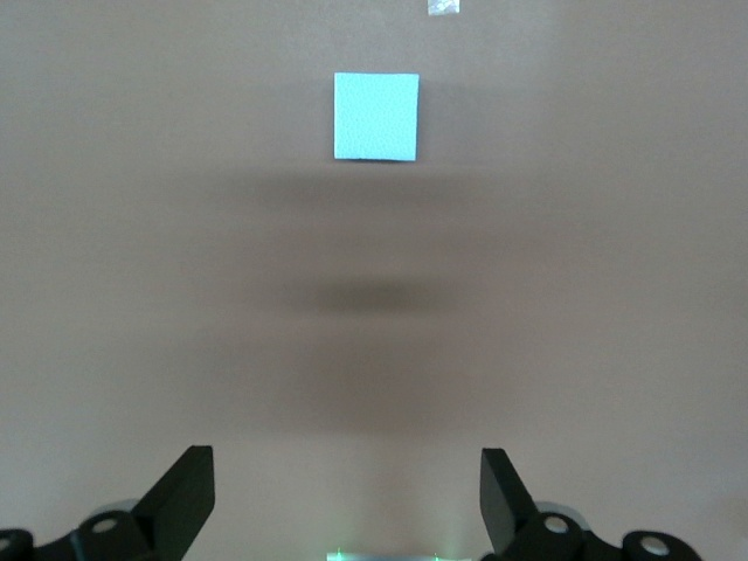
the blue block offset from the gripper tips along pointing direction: 182 mm
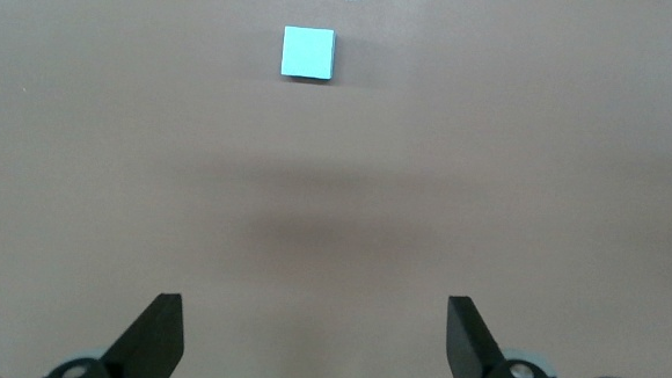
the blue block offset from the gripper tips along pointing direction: 404 mm
